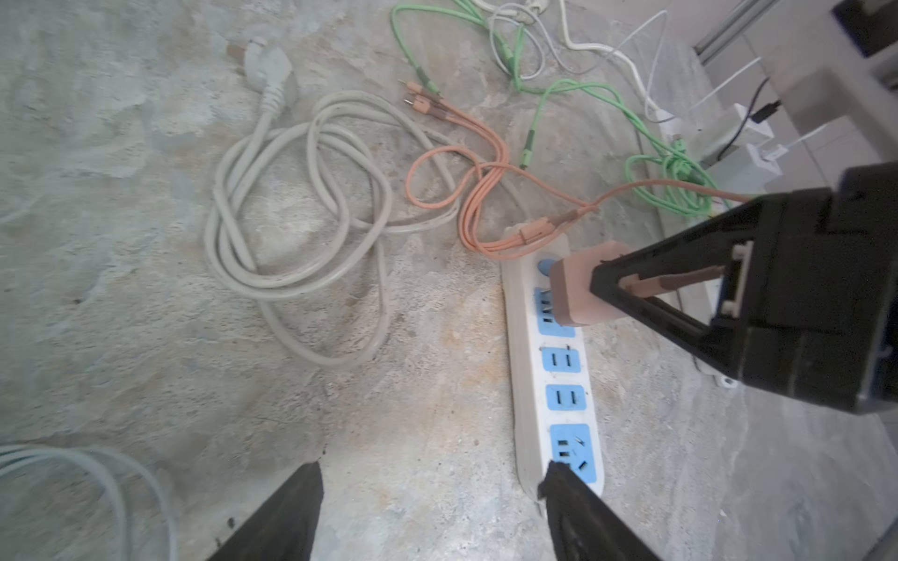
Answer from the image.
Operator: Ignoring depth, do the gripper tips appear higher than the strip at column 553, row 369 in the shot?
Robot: No.
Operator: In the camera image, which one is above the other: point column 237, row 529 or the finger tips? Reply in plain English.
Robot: In the camera image, the finger tips are above point column 237, row 529.
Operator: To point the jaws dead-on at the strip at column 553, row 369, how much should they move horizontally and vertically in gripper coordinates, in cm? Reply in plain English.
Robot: Shift 8.0 centimeters right and 5.1 centimeters down.
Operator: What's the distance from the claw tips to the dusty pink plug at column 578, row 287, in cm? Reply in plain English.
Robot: My estimate: 15.3 centimeters.
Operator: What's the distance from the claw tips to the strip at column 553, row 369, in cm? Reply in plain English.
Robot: My estimate: 14.2 centimeters.
